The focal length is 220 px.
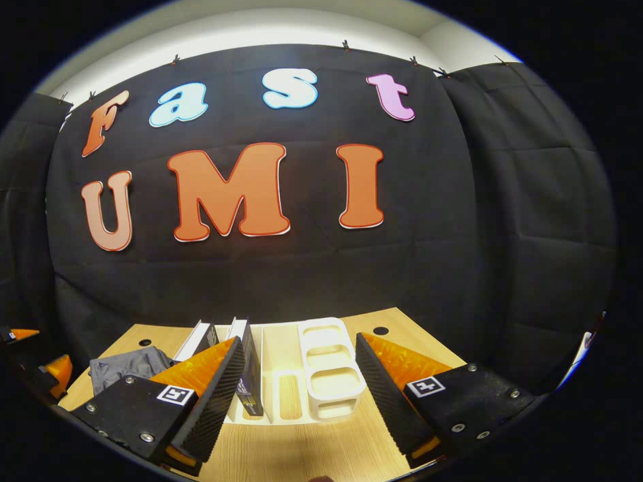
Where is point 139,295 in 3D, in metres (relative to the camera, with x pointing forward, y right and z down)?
(0.577, -0.665, 0.229)

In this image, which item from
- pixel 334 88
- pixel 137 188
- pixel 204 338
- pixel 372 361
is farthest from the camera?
pixel 334 88

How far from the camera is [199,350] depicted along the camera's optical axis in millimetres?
290

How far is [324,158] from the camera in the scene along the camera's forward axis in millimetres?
683

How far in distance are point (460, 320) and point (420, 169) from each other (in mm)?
889

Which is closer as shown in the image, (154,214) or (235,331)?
(235,331)

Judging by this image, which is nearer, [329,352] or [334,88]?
[329,352]

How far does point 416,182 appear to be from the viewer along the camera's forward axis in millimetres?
775

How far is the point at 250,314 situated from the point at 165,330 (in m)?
0.383

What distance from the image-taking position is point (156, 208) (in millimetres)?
559

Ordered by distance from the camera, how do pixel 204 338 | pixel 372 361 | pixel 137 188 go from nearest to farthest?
pixel 372 361, pixel 204 338, pixel 137 188

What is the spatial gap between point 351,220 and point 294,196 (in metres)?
0.211

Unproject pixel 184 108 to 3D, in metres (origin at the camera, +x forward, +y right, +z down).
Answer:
(0.532, -0.469, -0.562)

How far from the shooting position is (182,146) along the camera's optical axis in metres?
0.551

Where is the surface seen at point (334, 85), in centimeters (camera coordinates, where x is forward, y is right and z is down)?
(65.0, 8.0, -69.5)

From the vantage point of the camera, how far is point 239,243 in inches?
25.40

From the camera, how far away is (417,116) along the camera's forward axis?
2.434 feet

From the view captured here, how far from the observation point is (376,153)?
0.718 meters

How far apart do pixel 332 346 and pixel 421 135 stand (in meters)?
0.930

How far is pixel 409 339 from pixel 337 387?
1.259 ft

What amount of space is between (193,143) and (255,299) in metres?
0.636

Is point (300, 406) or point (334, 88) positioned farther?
point (334, 88)

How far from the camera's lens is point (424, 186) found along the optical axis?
786 mm
